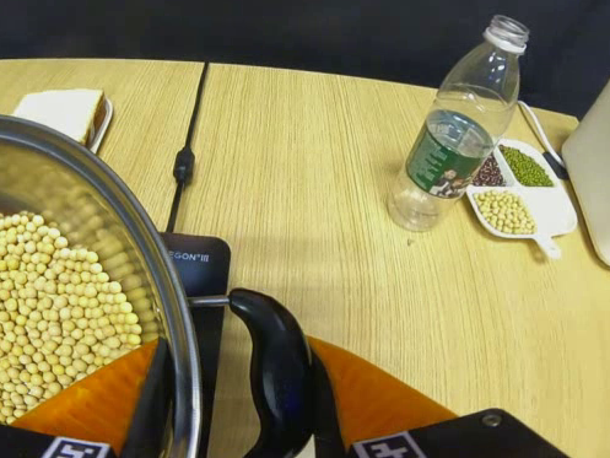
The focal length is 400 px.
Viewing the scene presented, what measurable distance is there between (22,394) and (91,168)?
12.7cm

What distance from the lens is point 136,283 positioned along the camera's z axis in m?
0.163

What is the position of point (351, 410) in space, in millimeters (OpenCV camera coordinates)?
(15, 57, 98)

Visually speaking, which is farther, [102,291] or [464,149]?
[464,149]

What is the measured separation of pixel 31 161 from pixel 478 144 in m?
0.271

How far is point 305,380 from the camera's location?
0.121 metres

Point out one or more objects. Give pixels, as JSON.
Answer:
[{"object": "cooktop", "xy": [196, 268]}]

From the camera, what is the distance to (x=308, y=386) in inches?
4.72

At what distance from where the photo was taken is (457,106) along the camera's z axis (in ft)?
0.779

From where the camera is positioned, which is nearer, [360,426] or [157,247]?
[360,426]

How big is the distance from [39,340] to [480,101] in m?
0.292

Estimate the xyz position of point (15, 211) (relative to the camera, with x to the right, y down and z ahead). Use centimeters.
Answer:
(-16.2, -0.5, 17.7)

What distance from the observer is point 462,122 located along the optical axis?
0.790 ft

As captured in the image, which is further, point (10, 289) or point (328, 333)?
point (328, 333)

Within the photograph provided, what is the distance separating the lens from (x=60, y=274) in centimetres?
17.1

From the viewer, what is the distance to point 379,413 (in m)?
0.096

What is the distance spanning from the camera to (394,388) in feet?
0.352

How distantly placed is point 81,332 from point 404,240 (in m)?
0.249
